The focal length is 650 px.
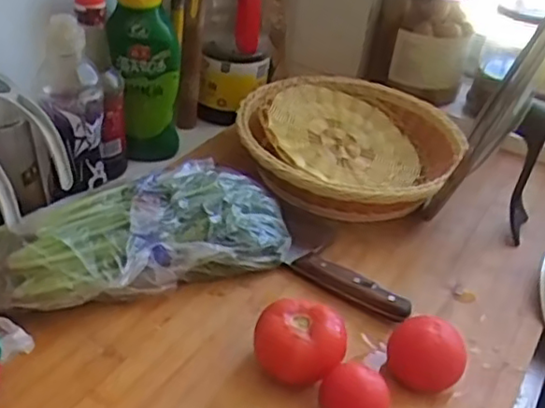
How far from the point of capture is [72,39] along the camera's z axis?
660 millimetres

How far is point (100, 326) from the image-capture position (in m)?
0.60

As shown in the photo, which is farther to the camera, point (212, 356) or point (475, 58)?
point (475, 58)

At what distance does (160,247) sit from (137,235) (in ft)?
0.08

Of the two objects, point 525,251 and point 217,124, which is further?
point 217,124

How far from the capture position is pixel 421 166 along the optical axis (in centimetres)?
87.2

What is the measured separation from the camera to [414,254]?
72.8 cm

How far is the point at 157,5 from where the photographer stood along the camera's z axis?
2.579 feet

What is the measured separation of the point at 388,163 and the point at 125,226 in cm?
39.2

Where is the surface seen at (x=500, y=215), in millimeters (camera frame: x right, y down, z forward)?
(288, 14, 831)

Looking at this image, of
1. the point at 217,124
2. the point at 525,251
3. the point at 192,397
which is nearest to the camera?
the point at 192,397

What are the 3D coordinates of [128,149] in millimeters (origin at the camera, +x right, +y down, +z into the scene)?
(-194, -73, 865)

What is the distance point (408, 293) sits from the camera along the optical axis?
2.281 ft

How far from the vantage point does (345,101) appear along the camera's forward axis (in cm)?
91.7

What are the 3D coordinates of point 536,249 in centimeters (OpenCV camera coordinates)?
(31.2, 5.4, 77.9)

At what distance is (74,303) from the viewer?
603 mm

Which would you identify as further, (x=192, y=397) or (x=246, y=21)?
(x=246, y=21)

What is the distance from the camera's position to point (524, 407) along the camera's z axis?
61.3 cm

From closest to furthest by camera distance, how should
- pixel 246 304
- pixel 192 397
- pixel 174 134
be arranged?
pixel 192 397
pixel 246 304
pixel 174 134

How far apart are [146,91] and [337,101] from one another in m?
0.27

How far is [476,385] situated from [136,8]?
0.56 m

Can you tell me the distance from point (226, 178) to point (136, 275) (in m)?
0.16

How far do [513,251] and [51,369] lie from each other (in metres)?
0.53
